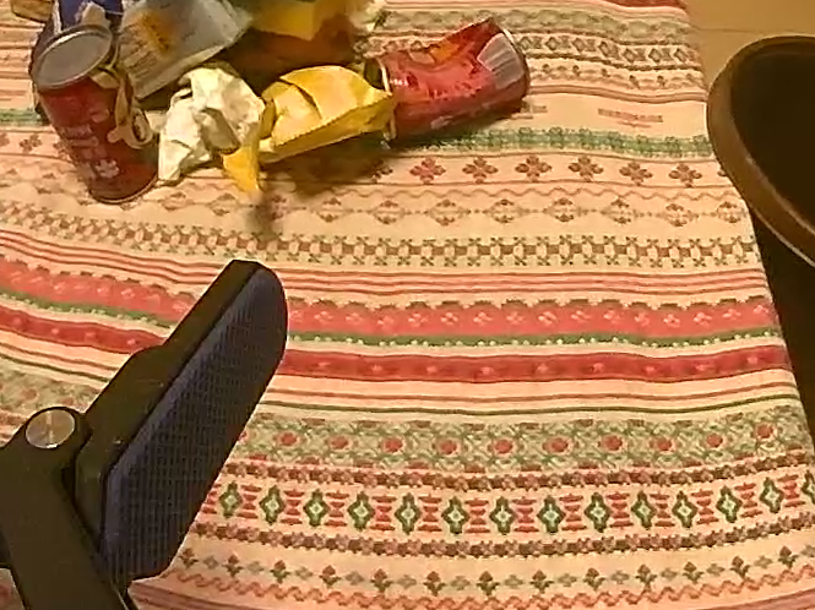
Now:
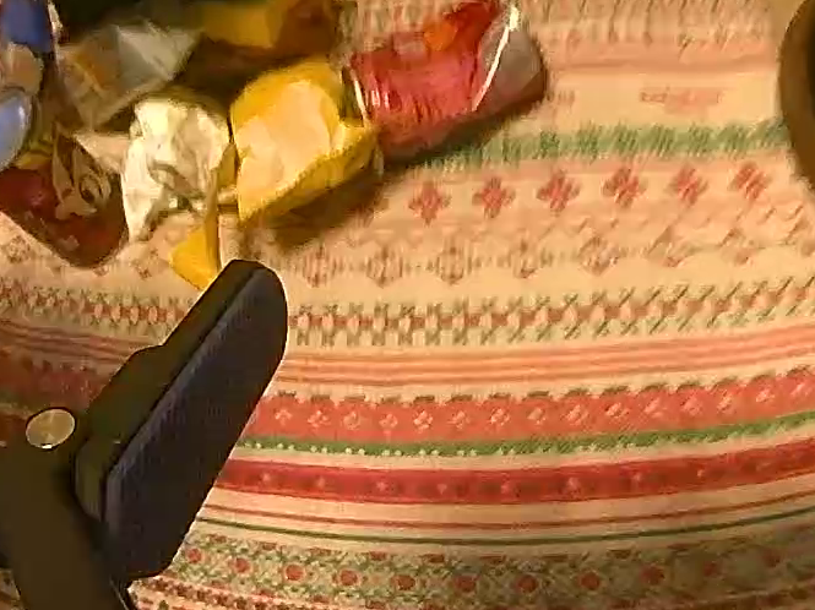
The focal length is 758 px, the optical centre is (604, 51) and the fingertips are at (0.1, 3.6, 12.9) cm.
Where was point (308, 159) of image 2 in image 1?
[342, 110]
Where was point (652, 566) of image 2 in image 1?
[612, 435]
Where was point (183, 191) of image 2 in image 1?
[219, 142]
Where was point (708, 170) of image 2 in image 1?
[652, 165]
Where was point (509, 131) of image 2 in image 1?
[493, 128]
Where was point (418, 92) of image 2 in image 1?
[430, 80]
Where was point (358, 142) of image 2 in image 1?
[383, 102]
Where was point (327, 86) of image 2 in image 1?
[355, 70]
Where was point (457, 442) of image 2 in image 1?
[445, 336]
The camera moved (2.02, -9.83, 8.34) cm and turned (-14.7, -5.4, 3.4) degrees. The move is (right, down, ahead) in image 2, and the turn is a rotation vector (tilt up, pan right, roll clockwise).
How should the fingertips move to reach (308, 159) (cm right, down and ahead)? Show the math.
Same point in image 1: (342, 110)
Lens distortion: noticeable, but triangulation still works here
Corrected for the turn = (342, 110) rotated by (14.7, 5.4, -3.4) degrees = (416, -72)
Disparity in y = -72 - 159 = -231 px
Pixels from centre = -72 - 51 = -123 px
Depth = (focal length × move down - pixels from centre × move ahead) / disparity = (758 × (-9.83) - (-123) × 8.34) / (-231) = (-7451.14 - (-1025.82)) / (-231) = -6425.32 / (-231) = 27.8 cm
Right of the camera ≈ -11.6 cm
Down from the camera ≈ 4.2 cm
From the fingertips = (right, down, depth) - fingertips = (-11.6, 4.2, 27.8) - (0.1, 3.6, 12.9) = (-11.7, 0.6, 14.9) cm
Between the fingers? no
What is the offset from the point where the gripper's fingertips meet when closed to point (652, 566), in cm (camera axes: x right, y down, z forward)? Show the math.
Same point in image 1: (612, 435)
Lens distortion: too large to triangulate
Estimated depth ≈ 21.3 cm
Right of the camera ≈ 1.6 cm
Down from the camera ≈ 17.5 cm
From the fingertips = (right, down, depth) - fingertips = (1.6, 17.5, 21.3) - (0.1, 3.6, 12.9) = (1.5, 13.9, 8.4) cm
Between the fingers? no
